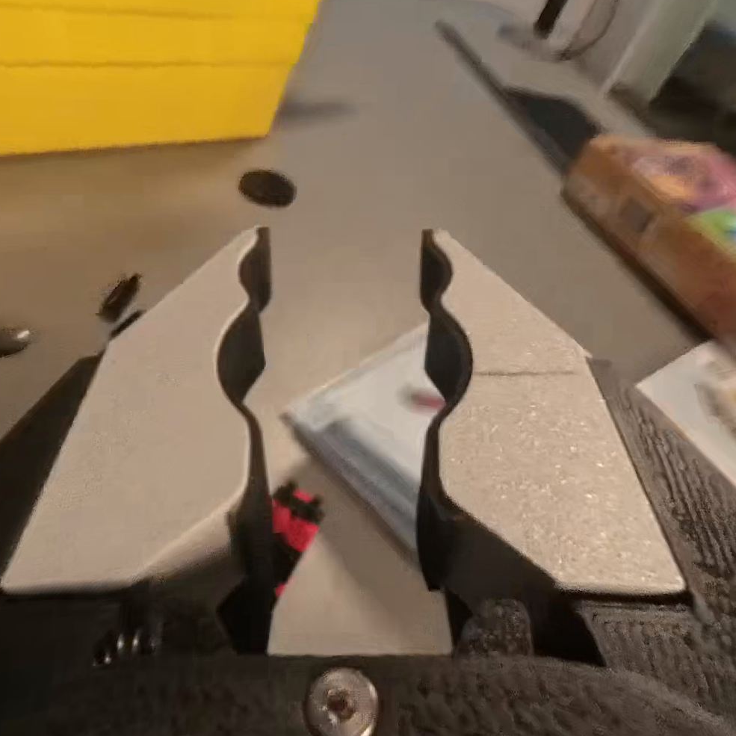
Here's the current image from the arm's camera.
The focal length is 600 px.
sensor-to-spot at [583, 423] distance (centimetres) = 8.5
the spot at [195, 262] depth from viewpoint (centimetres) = 27.5
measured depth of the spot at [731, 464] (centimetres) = 30.0
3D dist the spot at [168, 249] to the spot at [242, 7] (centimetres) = 12.8
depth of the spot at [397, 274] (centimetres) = 31.8
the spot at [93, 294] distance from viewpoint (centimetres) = 24.3
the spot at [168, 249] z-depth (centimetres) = 27.4
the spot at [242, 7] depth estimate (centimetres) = 27.7
